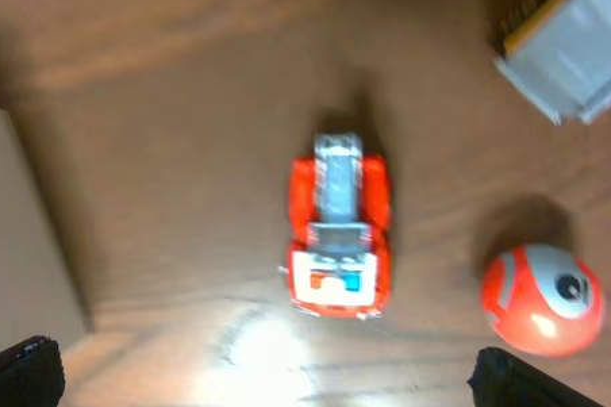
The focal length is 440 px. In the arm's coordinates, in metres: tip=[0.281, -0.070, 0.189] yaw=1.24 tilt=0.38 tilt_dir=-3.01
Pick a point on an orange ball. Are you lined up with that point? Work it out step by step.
Orange ball: pixel (542, 296)
Spot straight below the gripper: (309, 262)
Offset right in the picture ≈ 0.115 m
Offset up in the picture ≈ -0.015 m
Picture right, in the arm's axes = (cos(yaw), sin(yaw)) = (cos(1.24), sin(1.24)) = (0.325, 0.946)
Picture up, in the arm's axes = (-sin(yaw), cos(yaw)) = (-0.946, 0.325)
Move = offset right × picture right + offset up × picture up = 0.115 × (0.325, 0.946) + (-0.015) × (-0.946, 0.325) = (0.052, 0.104) m
Goal = tip + move = (0.281, -0.070) + (0.052, 0.104) = (0.333, 0.034) m
Length of the move = √(0.052² + 0.104²) = 0.116 m
Lined up (within 0.02 m)? 0.116 ≥ 0.02, so no
